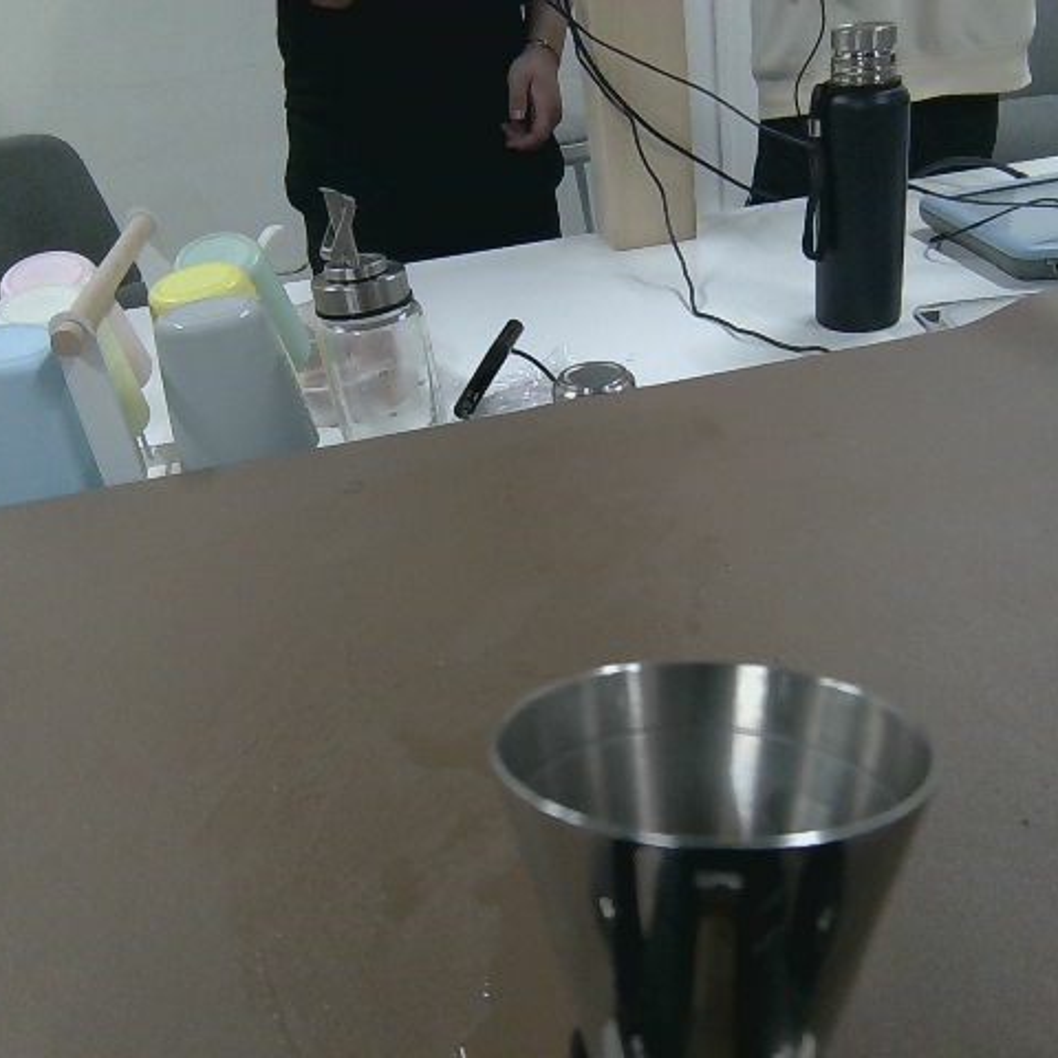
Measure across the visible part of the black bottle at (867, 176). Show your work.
Real span ≈ 7.2 cm
Endpoints: (812, 175), (906, 178)
Span in the image = √((906 − 812)² + (178 − 175)²) = 94 px
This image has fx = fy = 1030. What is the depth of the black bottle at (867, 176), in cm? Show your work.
Distance = focal length × real span ÷ span in the image = 1030 × 7.2 ÷ 94 = 78.9 cm
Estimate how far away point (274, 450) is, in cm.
54.1
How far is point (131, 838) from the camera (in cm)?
29.5
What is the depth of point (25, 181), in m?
1.449
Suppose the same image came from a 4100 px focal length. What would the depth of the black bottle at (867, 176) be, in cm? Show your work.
Distance = focal length × real span ÷ span in the image = 4100 × 7.2 ÷ 94 = 314.0 cm
